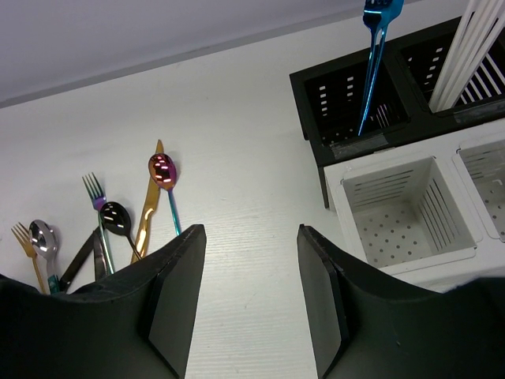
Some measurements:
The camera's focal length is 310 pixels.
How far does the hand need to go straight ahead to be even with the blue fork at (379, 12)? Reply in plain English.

207mm in the pointing direction.

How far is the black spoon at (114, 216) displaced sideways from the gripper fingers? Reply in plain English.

192mm left, approximately.

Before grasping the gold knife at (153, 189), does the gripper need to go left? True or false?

true

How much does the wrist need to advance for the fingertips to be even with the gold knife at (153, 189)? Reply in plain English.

Approx. 217mm.

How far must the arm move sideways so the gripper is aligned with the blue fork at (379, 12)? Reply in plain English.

Should be 111mm right.

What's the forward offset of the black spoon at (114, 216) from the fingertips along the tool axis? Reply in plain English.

Approximately 173mm.

